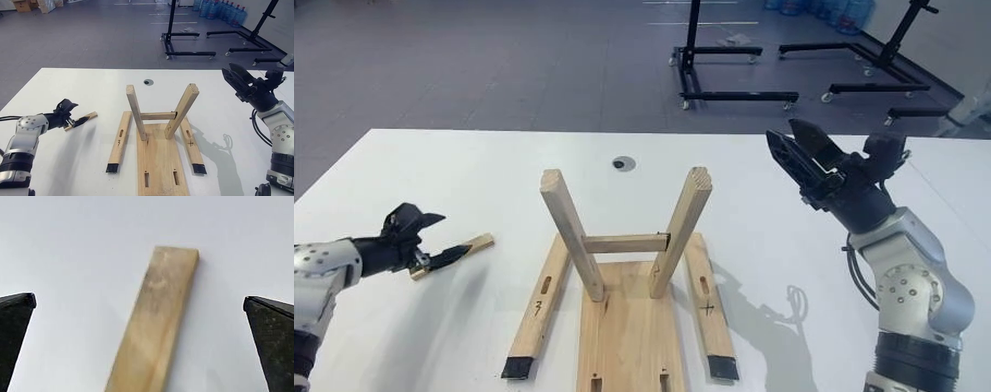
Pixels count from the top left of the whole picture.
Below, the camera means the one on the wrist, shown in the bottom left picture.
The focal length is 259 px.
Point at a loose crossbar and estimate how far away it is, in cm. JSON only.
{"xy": [146, 347], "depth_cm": 12.1}
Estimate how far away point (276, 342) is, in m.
0.08
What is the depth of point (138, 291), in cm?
14.5
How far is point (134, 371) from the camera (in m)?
0.12
